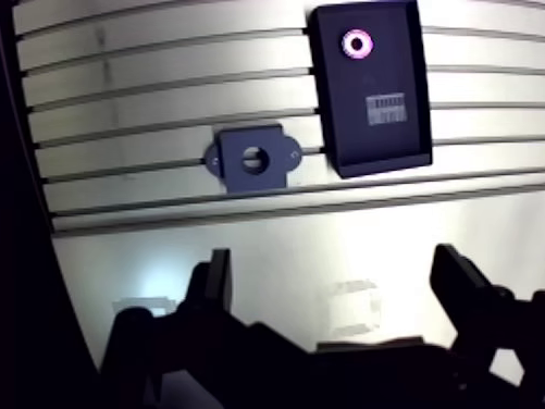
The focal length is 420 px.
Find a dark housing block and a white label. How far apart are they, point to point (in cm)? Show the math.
Dark housing block: at (257, 161), depth: about 51.9 cm
White label: at (389, 110), depth: about 49.5 cm
Gap in the image plane: about 17.8 cm
Depth gap = 51.9 - 49.5 = 2.4 cm
Straight-line distance = sqrt(gap in the image plane^2 + depth gap^2) = sqrt(17.8^2 + 2.4^2) = 18.0 cm
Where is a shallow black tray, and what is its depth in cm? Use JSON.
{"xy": [369, 151], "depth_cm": 51.3}
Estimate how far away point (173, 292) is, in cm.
56.9
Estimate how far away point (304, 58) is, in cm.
47.6
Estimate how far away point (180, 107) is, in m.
0.493
